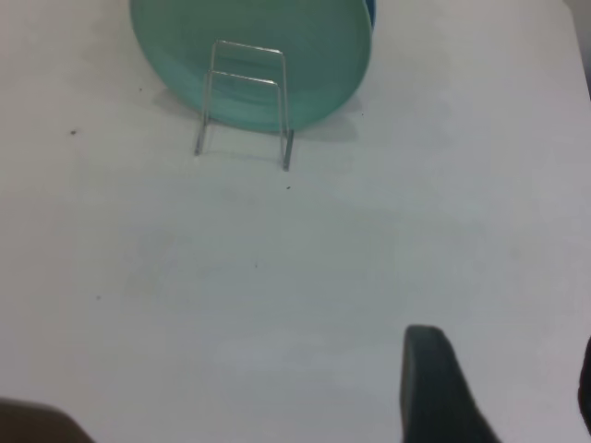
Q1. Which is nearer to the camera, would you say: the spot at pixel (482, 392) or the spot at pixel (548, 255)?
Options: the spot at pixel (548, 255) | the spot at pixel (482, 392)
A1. the spot at pixel (482, 392)

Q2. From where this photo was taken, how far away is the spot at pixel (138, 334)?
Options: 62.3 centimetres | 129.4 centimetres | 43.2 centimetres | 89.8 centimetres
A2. 43.2 centimetres

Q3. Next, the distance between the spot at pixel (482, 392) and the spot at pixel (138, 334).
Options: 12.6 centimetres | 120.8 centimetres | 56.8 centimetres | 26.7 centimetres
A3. 26.7 centimetres

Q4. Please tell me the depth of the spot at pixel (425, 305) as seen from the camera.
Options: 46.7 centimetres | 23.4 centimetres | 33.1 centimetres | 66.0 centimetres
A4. 46.7 centimetres

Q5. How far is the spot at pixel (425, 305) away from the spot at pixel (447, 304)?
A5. 1.9 centimetres

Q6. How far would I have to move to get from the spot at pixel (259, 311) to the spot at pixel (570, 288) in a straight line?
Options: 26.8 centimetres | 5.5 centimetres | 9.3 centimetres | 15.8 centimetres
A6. 26.8 centimetres

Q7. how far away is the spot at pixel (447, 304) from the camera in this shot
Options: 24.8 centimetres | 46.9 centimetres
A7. 46.9 centimetres

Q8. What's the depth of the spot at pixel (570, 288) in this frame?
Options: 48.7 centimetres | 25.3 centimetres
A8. 48.7 centimetres

